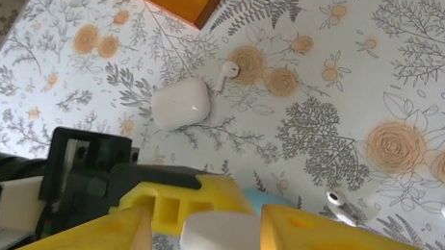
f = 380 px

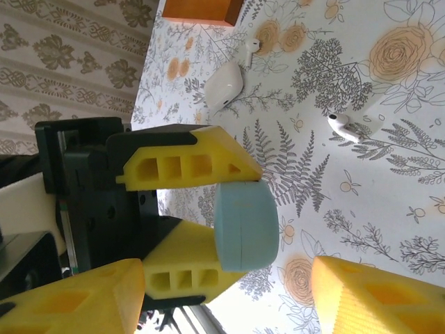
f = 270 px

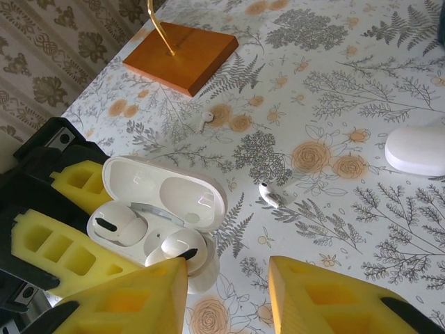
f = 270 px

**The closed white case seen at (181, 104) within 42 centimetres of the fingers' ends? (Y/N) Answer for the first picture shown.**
Y.

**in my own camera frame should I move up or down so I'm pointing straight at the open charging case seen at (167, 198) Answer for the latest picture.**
Move up in the image.

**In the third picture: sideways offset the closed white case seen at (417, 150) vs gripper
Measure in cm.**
About 16.8 centimetres right.

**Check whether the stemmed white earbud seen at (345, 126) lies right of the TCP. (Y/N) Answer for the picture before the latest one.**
Y.

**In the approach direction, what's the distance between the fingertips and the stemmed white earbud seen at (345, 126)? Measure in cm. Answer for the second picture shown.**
14.2 centimetres in the pointing direction.

